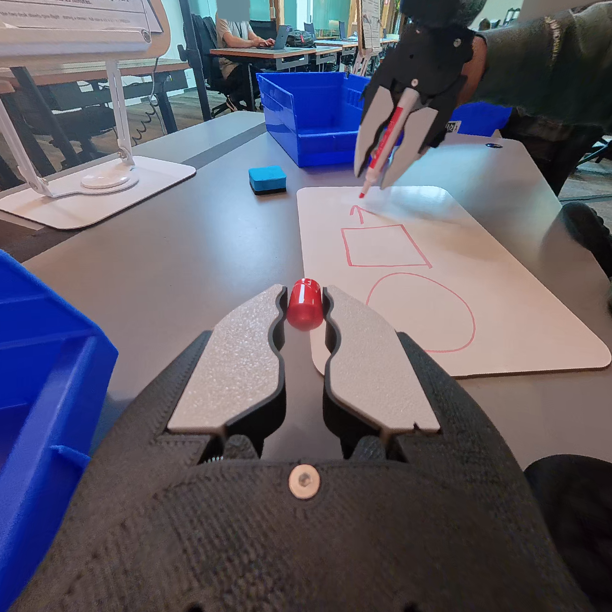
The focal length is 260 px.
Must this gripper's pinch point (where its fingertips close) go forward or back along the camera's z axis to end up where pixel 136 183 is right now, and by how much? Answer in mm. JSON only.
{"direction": "forward", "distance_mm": 243}

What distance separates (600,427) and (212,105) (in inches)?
206.26

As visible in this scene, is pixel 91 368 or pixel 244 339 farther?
pixel 91 368

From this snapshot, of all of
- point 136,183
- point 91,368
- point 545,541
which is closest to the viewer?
point 545,541

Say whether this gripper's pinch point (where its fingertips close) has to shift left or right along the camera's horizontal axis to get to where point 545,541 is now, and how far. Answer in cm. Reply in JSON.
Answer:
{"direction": "right", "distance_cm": 4.4}

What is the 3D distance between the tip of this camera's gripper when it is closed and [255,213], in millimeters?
239

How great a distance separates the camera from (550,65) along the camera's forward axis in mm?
282

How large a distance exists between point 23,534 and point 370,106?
0.412m

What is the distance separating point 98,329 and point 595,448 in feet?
0.971

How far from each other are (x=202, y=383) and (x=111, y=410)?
0.135m

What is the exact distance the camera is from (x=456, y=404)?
2.74 inches

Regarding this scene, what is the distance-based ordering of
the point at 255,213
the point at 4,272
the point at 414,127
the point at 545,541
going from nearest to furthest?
1. the point at 545,541
2. the point at 4,272
3. the point at 414,127
4. the point at 255,213

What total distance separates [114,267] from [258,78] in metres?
0.533

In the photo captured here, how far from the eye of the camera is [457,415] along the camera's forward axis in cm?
6.6

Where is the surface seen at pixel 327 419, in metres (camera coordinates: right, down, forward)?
(0.006, 0.034, 0.076)

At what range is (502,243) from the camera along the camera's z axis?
30.0 cm

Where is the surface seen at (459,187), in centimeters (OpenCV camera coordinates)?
(24.5, -18.8, 40.8)

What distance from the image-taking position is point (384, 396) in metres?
0.071

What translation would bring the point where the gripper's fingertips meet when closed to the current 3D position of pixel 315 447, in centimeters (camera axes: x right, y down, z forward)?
(0.6, 9.2, 0.6)

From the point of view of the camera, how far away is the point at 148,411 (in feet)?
0.218

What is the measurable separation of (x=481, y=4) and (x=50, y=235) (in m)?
0.495

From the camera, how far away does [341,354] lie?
0.085 metres

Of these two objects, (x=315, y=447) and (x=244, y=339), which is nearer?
(x=244, y=339)

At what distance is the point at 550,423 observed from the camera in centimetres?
16.2

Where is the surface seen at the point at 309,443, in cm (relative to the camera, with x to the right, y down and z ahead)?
(0.2, 8.1, 15.2)

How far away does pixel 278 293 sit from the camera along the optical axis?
0.117 m

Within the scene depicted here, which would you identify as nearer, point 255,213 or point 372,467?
point 372,467
